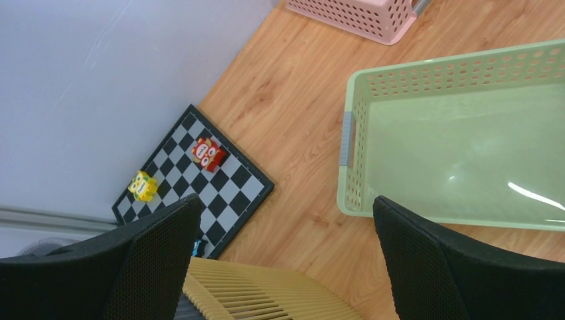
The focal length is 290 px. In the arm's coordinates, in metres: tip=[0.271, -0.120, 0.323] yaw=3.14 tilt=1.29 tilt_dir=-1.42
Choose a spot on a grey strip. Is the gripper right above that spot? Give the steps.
Grey strip: at (348, 116)
Where the gripper would land: (391, 250)
Error right in the picture ≈ -0.022 m
Error up in the picture ≈ 0.171 m
Picture right, in the arm's axes = (cos(yaw), sin(yaw)) = (cos(3.14), sin(3.14)) = (-1.000, 0.002)
Picture up, in the arm's axes = (-sin(yaw), cos(yaw)) = (-0.002, -1.000)
Move = error right × picture right + error up × picture up = -0.022 × (-1.000, 0.002) + 0.171 × (-0.002, -1.000) = (0.022, -0.171) m
Target = tip + move = (0.271, -0.120) + (0.022, -0.171) = (0.293, -0.291) m
Length of the move = √(0.022² + (-0.171)²) = 0.172 m
Lined up (within 0.02 m)? 0.172 ≥ 0.02, so no
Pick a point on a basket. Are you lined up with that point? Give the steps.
Basket: at (454, 137)
Where the gripper would land: (391, 250)
Error right in the picture ≈ 0.104 m
Error up in the picture ≈ 0.152 m
Picture right, in the arm's axes = (cos(yaw), sin(yaw)) = (cos(3.14), sin(3.14)) = (-1.000, 0.002)
Picture up, in the arm's axes = (-sin(yaw), cos(yaw)) = (-0.002, -1.000)
Move = error right × picture right + error up × picture up = 0.104 × (-1.000, 0.002) + 0.152 × (-0.002, -1.000) = (-0.104, -0.152) m
Target = tip + move = (0.271, -0.120) + (-0.104, -0.152) = (0.167, -0.272) m
Length of the move = √((-0.104)² + (-0.152)²) = 0.184 m
Lined up (within 0.02 m)? 0.184 ≥ 0.02, so no
